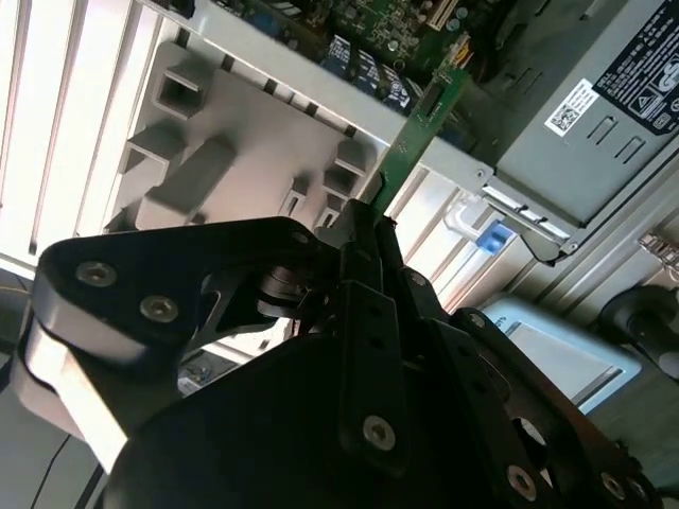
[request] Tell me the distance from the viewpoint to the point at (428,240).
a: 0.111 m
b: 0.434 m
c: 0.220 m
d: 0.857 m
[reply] b
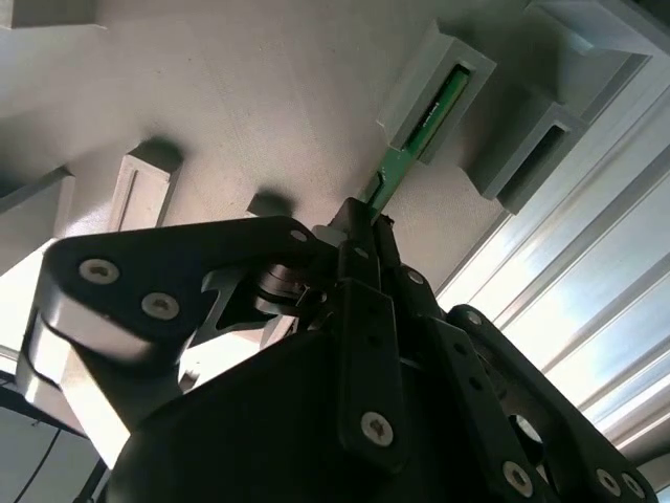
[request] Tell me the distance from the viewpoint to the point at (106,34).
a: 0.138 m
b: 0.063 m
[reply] a
